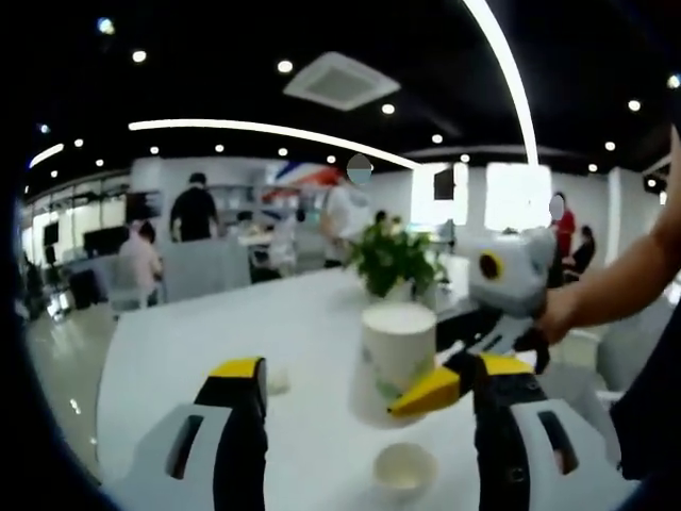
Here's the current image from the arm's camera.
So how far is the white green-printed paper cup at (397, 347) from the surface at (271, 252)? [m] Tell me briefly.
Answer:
Looks like 2.80 m.
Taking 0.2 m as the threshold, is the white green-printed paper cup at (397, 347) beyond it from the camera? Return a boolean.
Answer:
False
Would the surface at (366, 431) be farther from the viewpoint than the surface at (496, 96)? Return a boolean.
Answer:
False
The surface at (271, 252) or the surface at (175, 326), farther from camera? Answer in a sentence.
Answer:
It's the surface at (271, 252).
